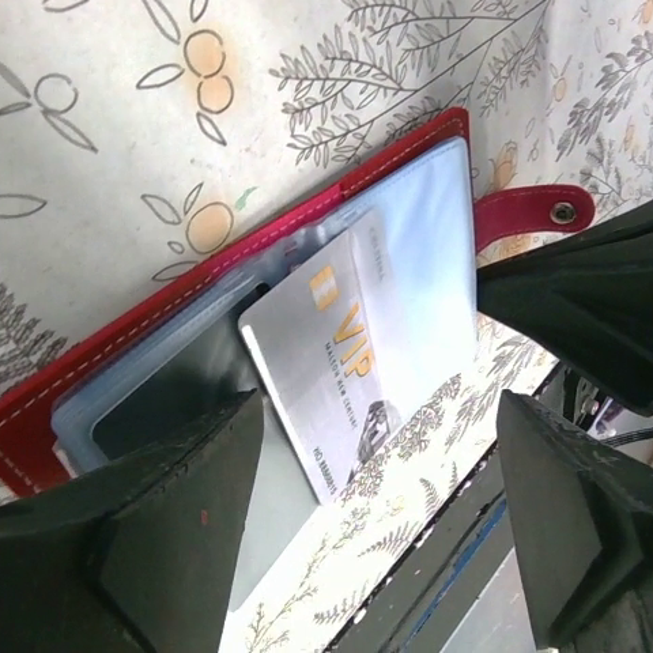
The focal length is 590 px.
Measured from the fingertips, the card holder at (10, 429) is 8cm away.
